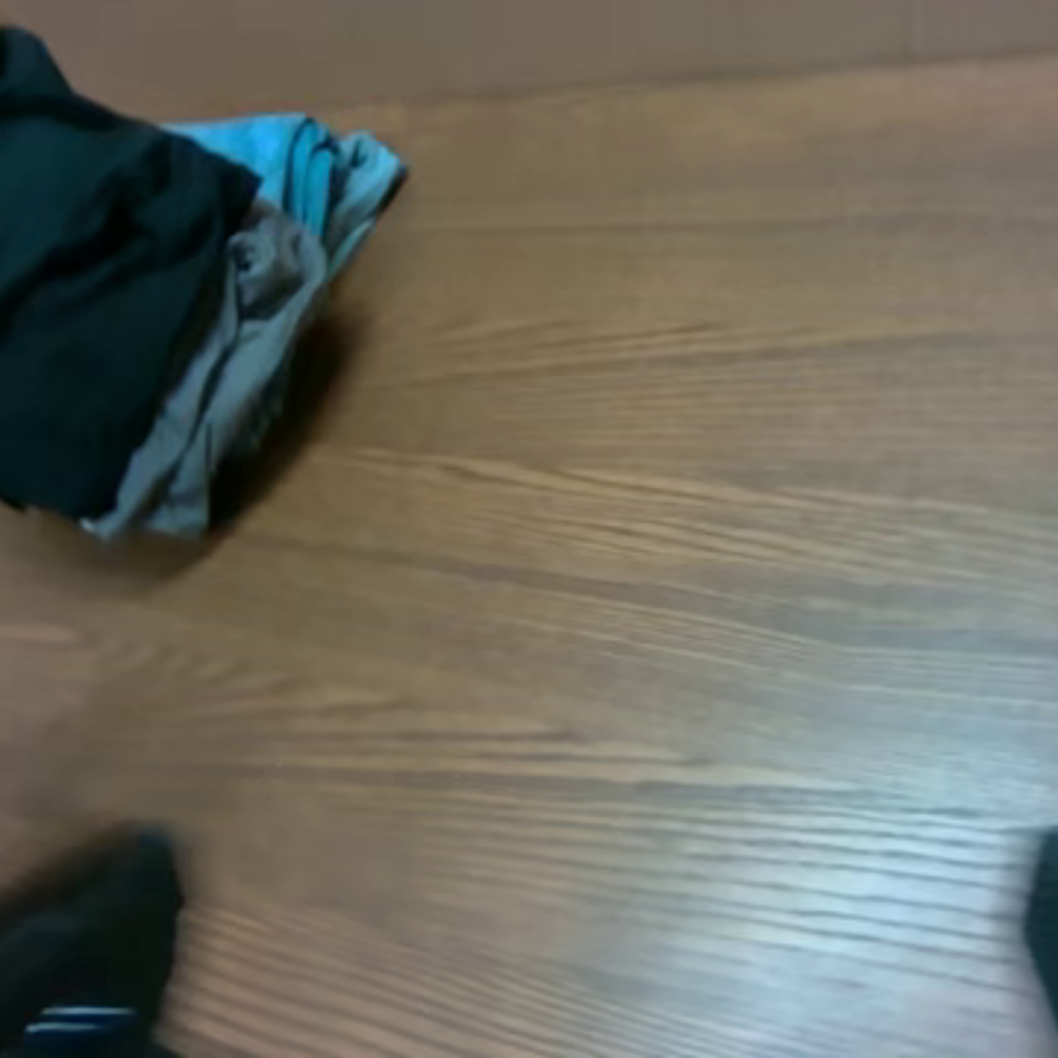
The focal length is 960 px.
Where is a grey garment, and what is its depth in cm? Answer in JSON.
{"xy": [210, 424], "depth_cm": 59.8}
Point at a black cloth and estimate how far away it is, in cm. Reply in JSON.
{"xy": [1, 304], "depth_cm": 54.9}
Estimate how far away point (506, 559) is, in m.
0.585
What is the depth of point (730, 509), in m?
0.559
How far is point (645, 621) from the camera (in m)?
0.538
